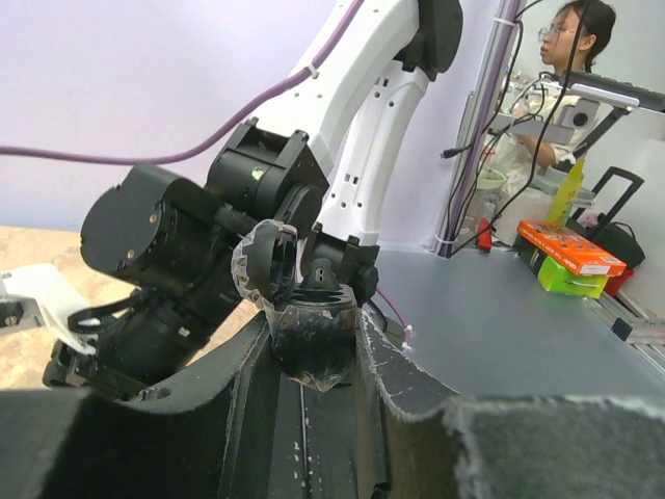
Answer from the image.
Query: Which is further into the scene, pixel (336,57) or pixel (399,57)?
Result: pixel (399,57)
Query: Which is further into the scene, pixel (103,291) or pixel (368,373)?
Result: pixel (103,291)
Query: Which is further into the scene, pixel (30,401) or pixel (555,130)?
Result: pixel (555,130)
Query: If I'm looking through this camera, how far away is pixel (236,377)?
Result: 3.3 inches
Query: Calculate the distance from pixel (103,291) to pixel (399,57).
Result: 19.0 inches
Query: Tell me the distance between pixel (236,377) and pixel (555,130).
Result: 31.7 inches
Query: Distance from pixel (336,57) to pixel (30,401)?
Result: 13.3 inches
